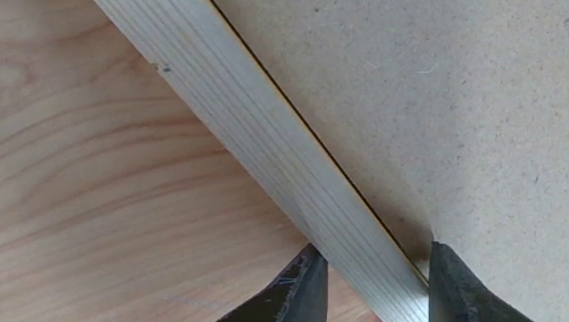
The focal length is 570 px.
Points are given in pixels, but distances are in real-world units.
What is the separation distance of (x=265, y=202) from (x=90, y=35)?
0.176ft

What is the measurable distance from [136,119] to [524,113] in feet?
0.307

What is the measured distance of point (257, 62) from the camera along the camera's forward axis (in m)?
0.126

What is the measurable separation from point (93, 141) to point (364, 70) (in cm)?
6.1

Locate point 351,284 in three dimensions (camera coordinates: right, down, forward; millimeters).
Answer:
(18, 32, 147)

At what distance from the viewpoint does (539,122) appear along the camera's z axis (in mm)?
143

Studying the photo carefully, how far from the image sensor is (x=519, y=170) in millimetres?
148

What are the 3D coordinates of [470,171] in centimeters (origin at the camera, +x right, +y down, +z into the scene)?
(4.9, 0.3, 14.6)

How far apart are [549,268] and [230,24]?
0.120 metres

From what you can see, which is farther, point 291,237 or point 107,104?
point 291,237

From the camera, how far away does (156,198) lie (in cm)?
13.9

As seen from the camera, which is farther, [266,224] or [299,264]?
[266,224]

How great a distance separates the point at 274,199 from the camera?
0.133 metres

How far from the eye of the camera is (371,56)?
0.129m

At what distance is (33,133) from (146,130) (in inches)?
0.85

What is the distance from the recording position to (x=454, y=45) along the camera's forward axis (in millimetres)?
130

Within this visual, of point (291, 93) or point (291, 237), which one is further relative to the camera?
point (291, 237)

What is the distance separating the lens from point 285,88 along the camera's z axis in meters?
0.129

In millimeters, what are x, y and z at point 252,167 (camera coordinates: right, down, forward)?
(-7, 2, 129)

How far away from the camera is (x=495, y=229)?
0.514 feet

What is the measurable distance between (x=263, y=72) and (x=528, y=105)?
0.228 ft
